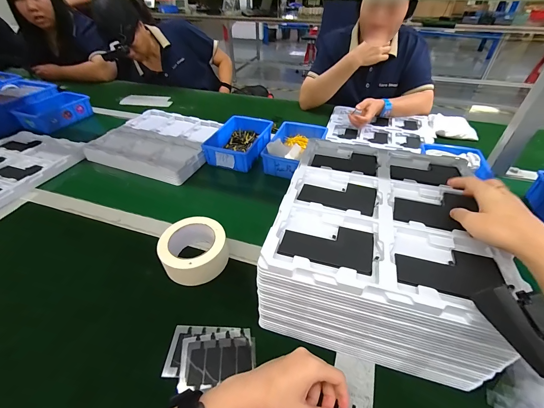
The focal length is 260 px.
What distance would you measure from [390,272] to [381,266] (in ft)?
0.035

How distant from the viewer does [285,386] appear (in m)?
0.275

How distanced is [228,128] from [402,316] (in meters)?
0.655

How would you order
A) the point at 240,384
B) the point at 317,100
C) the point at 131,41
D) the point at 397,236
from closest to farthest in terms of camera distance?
the point at 240,384, the point at 397,236, the point at 317,100, the point at 131,41

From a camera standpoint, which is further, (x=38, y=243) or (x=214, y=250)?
(x=38, y=243)

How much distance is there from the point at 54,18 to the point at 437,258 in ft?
5.679

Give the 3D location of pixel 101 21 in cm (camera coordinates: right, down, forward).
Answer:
(-66.5, -71.0, 102.8)

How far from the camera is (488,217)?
28.0 cm

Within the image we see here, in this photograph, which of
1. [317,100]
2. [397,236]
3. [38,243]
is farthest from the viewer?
[317,100]

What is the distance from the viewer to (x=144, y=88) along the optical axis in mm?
1101

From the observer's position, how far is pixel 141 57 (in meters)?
1.153

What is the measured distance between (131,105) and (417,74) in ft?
3.526

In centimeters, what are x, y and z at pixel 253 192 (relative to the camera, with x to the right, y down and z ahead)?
(-4.7, -3.0, 68.7)

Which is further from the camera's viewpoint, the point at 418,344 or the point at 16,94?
the point at 16,94

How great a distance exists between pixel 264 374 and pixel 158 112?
0.848 m

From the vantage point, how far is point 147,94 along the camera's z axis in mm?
1118

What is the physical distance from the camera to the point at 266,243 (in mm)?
307

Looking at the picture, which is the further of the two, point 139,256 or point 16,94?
point 16,94

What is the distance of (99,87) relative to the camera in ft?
3.970

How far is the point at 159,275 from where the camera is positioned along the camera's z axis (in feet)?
1.400

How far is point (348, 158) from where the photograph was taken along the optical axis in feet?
1.546

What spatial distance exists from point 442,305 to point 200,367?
29.6 cm

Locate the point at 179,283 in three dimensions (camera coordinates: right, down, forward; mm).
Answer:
(-153, 132, 435)
